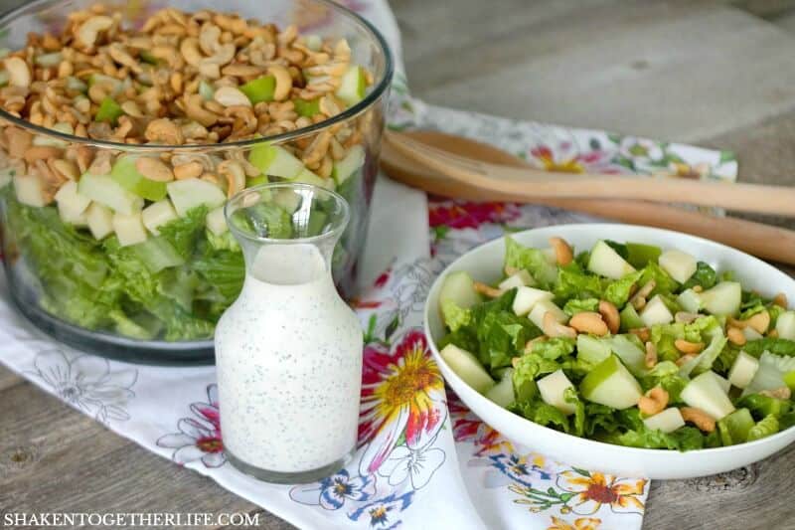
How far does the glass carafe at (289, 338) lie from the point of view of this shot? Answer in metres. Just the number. 0.829
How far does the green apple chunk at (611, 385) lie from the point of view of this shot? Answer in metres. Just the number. 0.858
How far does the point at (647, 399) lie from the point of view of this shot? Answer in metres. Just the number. 0.849
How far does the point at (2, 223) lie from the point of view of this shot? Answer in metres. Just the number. 0.960
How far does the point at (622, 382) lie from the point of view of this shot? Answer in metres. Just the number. 0.856
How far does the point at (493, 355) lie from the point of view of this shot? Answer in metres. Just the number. 0.905
